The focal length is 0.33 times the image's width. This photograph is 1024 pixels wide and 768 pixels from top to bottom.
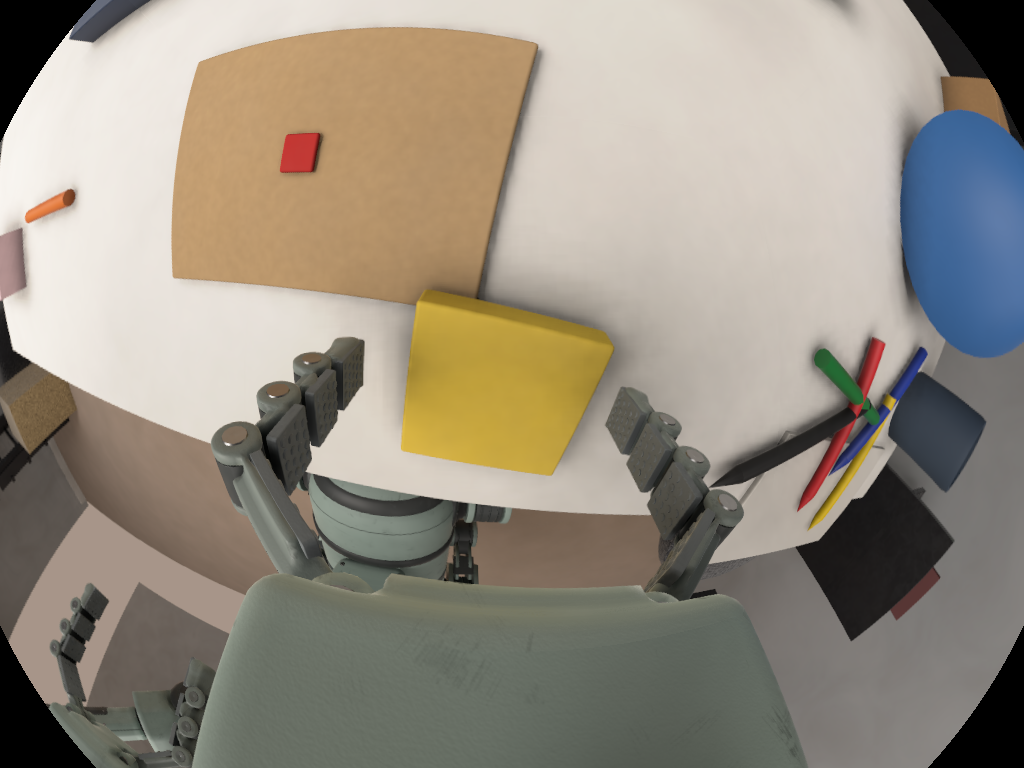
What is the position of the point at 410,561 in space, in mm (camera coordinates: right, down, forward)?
(-165, 289, 487)

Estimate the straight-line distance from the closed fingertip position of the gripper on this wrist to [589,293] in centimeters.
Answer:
6.8

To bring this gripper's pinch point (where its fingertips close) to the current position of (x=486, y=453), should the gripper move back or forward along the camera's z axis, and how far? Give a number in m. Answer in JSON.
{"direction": "forward", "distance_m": 0.034}

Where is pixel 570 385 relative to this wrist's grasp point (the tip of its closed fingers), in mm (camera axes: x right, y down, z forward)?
(36, 0, 10)

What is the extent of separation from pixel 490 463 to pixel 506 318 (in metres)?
0.09

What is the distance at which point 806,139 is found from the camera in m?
0.12

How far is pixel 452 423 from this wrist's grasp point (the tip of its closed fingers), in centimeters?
3.6

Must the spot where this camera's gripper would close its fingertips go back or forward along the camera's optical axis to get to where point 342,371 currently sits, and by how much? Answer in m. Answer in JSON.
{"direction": "back", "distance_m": 0.033}

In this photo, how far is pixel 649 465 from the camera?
0.389 feet

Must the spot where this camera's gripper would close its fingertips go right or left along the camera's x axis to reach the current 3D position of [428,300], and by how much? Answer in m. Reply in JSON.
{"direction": "left", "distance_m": 0.026}

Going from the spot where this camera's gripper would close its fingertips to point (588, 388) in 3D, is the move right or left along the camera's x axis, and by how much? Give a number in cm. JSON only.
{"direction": "right", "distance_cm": 4.5}

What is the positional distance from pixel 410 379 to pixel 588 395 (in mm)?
86

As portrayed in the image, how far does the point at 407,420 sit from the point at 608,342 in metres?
0.11

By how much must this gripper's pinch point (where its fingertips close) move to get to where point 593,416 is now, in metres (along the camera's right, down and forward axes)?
(0.057, 0.019, 0.051)

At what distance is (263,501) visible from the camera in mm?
56

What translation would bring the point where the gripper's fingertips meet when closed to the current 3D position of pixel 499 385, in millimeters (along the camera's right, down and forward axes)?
(3, 0, 9)

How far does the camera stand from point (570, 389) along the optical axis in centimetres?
16.1

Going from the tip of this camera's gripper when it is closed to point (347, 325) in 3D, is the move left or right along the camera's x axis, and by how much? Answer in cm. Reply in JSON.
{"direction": "left", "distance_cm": 7.8}

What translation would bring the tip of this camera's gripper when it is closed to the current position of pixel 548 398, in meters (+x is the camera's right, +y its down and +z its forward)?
(0.026, 0.006, 0.014)

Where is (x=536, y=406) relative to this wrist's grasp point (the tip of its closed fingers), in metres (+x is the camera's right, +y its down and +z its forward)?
(0.020, 0.010, 0.017)
